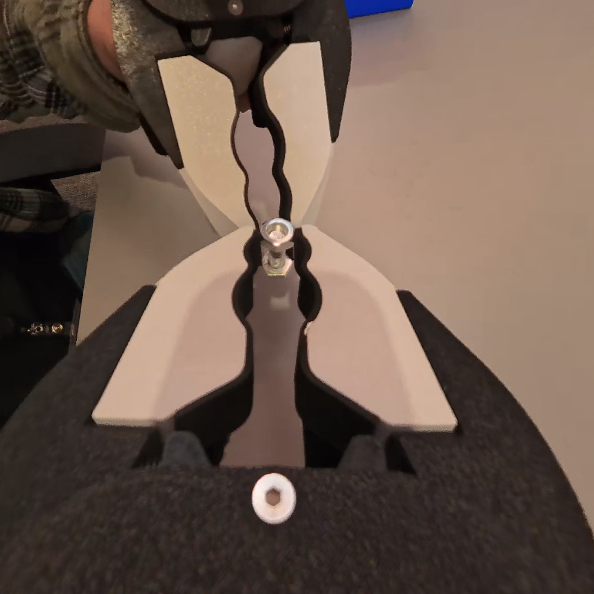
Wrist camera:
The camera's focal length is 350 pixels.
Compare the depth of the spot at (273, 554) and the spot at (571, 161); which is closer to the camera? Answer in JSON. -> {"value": "spot at (273, 554)"}
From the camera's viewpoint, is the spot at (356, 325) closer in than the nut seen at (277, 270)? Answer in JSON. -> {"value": true}
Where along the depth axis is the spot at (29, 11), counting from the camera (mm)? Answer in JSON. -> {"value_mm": 184}
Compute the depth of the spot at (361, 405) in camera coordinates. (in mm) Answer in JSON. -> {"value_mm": 69}
